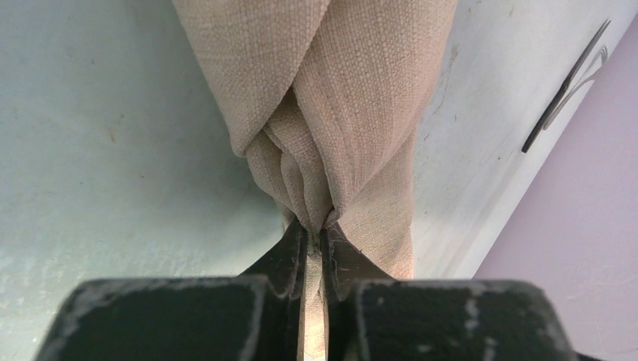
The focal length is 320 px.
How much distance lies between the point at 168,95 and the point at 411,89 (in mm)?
68

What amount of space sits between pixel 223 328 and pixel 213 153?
0.271 feet

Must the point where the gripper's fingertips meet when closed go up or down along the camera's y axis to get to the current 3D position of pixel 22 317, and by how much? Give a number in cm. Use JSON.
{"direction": "down", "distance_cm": 2.0}

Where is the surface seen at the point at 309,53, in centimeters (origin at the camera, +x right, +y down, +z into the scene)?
(-0.3, -3.3, 8.3)

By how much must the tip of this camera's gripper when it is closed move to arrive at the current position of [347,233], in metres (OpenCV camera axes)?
(0.015, 0.008, 0.014)

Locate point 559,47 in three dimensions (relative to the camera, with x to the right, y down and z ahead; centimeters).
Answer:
(25.4, -14.4, 34.1)

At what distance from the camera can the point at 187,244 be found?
4.59 inches

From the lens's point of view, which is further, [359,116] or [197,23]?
[359,116]

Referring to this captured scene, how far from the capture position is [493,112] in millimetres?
289

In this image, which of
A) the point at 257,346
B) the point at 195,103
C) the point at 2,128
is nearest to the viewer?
the point at 257,346

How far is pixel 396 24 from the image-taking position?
3.19 inches

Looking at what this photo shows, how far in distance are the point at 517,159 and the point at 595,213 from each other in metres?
0.328

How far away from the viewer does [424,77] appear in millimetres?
96

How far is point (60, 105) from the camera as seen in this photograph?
73 mm

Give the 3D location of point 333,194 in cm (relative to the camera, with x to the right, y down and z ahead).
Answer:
(0.4, 0.4, 10.5)

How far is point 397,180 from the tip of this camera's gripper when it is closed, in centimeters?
4.8

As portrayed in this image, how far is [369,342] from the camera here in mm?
30

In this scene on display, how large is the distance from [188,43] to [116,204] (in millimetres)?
50

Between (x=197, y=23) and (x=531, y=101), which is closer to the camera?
(x=197, y=23)

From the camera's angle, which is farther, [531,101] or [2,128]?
[531,101]

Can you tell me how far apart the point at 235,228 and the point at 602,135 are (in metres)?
0.794

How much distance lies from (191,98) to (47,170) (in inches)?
1.53

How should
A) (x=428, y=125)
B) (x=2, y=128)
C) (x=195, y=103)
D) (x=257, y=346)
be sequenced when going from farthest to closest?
(x=428, y=125)
(x=195, y=103)
(x=2, y=128)
(x=257, y=346)

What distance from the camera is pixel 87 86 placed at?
2.93 inches

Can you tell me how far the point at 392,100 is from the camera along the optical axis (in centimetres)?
9.3

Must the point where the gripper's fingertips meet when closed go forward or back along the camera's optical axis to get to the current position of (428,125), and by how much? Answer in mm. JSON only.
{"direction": "forward", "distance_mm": 58}

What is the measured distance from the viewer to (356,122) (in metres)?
0.094
